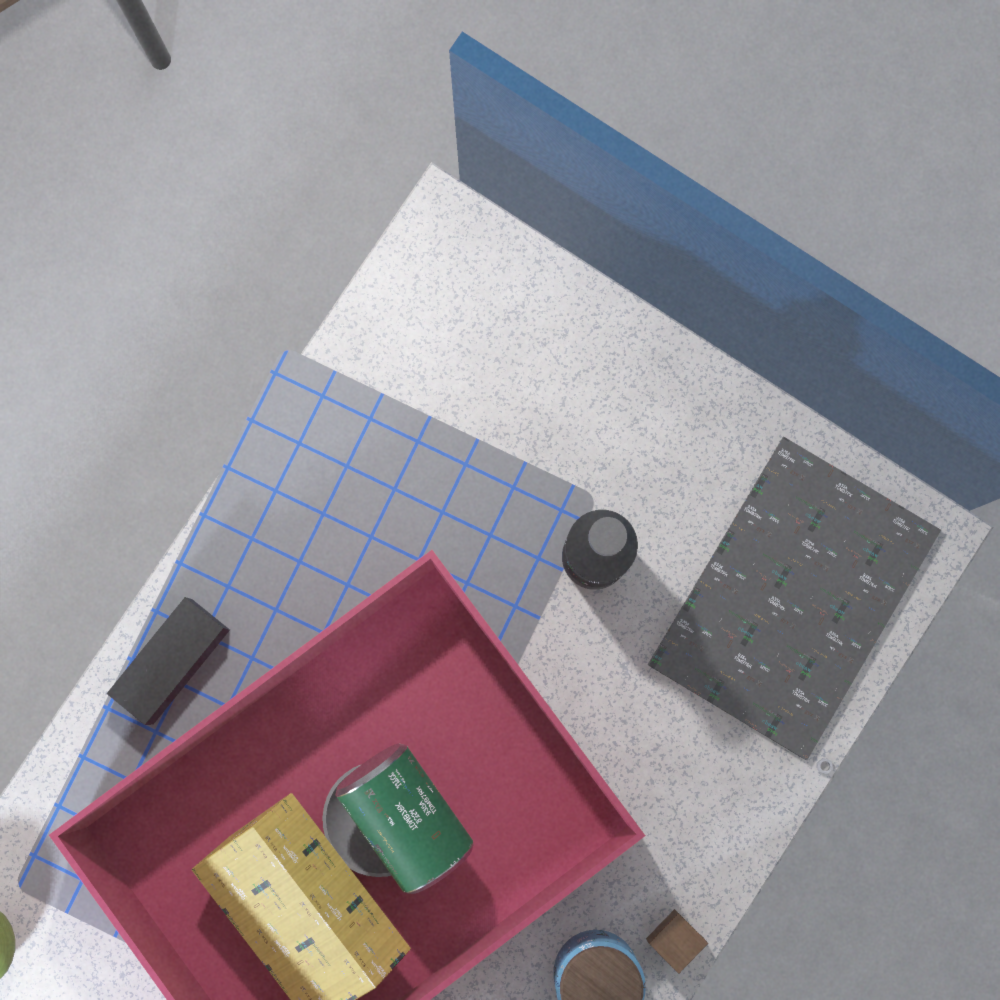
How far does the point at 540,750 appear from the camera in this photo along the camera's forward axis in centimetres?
177.8

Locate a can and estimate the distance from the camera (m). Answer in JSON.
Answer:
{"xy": [405, 819], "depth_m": 1.663}

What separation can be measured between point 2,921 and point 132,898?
112 mm

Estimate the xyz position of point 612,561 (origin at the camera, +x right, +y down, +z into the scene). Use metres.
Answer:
(0.092, 0.051, 1.625)

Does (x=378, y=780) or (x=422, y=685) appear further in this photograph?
(x=422, y=685)

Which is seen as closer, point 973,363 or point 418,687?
point 973,363

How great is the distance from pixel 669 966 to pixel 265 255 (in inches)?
47.75

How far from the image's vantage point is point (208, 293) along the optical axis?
2603 mm

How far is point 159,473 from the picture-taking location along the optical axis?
2579 millimetres

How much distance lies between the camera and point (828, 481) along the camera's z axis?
70.73 inches

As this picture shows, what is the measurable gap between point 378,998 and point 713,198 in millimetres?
759

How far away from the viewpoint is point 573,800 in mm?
1774

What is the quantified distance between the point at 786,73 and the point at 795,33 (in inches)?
2.22

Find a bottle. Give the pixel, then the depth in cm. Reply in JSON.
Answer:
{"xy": [599, 549], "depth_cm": 156.8}

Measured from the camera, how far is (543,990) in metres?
1.760

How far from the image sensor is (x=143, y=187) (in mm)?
2617

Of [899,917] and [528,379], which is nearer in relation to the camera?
[528,379]

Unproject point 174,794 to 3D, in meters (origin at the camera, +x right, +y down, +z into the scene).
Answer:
(-0.292, 0.264, 1.775)

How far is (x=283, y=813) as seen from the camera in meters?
1.688
